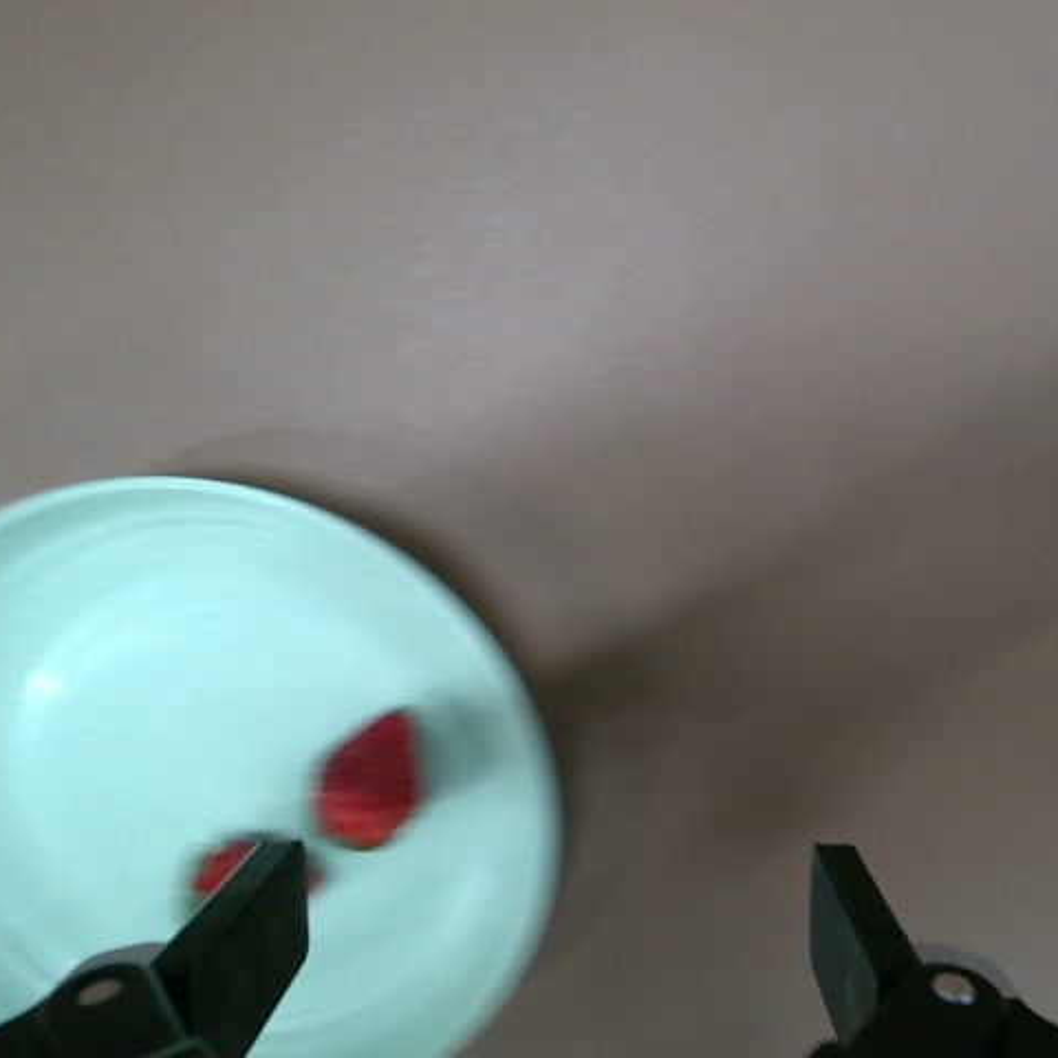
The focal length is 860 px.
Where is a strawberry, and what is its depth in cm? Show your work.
Location: (366, 794)
Opposite edges: (325, 832), (413, 743)
Size in pixels = √((413 − 325)² + (832 − 743)²) = 125 px
Physical size ≈ 3.3 cm
Depth = focal length × physical size / size in pixels = 860 × 3.3 / 125 = 22.7 cm
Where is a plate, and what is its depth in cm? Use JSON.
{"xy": [139, 655], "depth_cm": 24.5}
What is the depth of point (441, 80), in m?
0.23
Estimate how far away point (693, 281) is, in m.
0.24
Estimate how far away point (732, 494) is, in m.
0.25
